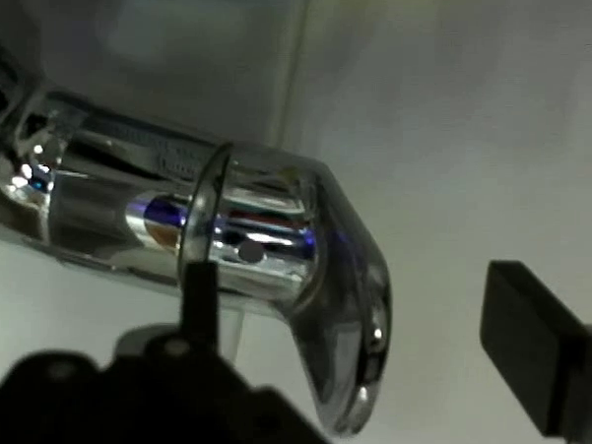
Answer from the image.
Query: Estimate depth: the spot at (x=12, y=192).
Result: Around 220 mm
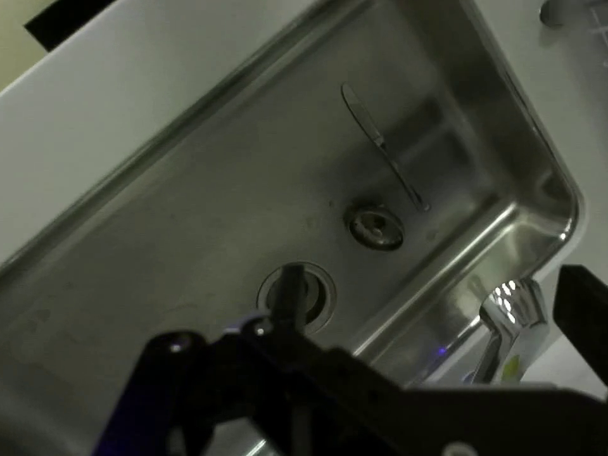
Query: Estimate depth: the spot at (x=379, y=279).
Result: Around 723 mm
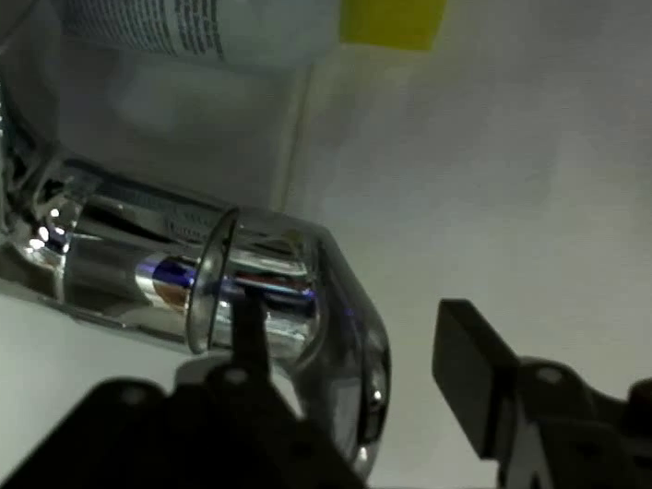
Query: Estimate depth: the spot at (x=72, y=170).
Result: Around 221 mm
